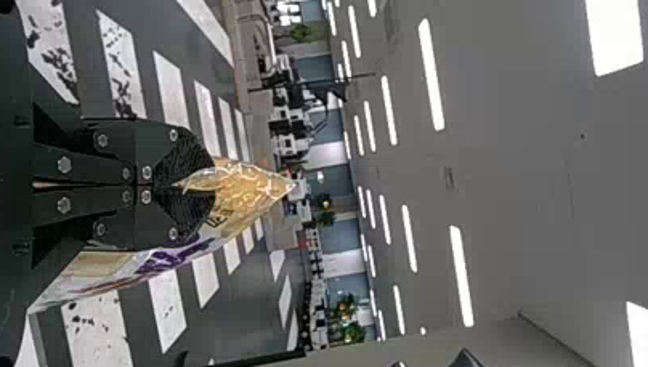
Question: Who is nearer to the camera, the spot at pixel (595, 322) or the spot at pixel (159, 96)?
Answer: The spot at pixel (595, 322), by the look of it.

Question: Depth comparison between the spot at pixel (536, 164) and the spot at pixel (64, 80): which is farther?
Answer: The spot at pixel (536, 164) is the farther one.

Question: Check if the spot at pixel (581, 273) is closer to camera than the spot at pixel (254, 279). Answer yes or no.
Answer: Yes

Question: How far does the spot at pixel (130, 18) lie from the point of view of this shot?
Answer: Looks like 261 cm.

